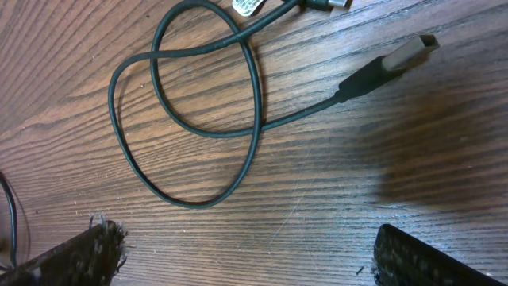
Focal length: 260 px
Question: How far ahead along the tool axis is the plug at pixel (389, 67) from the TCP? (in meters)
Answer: 0.019m ahead.

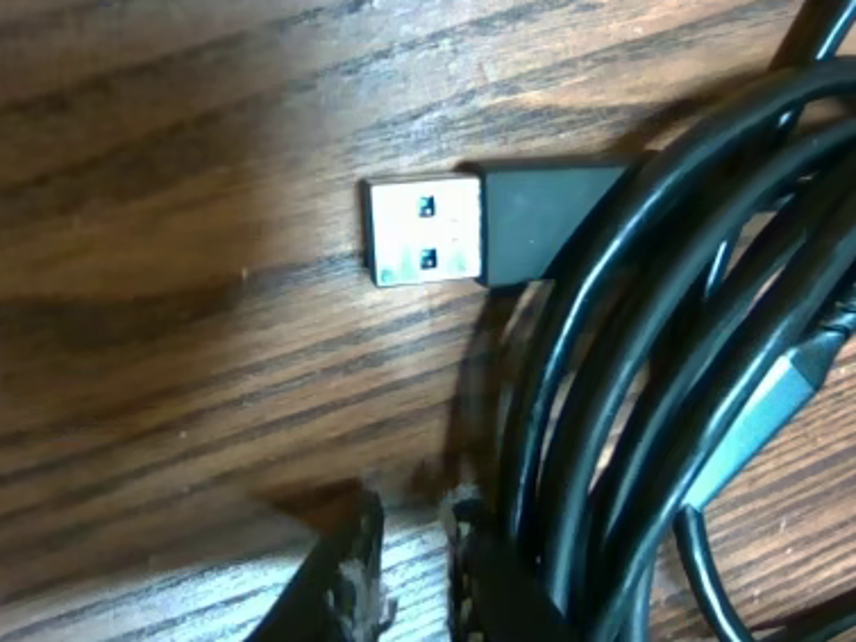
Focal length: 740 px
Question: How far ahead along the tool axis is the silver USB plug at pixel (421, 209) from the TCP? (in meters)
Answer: 0.010m ahead.

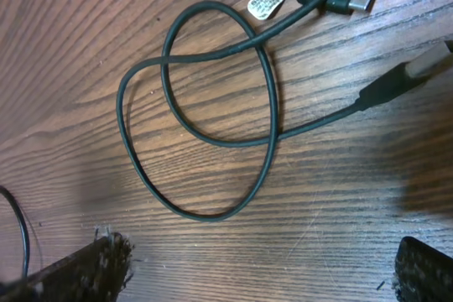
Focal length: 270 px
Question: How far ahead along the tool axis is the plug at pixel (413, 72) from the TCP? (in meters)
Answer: 0.026m ahead.

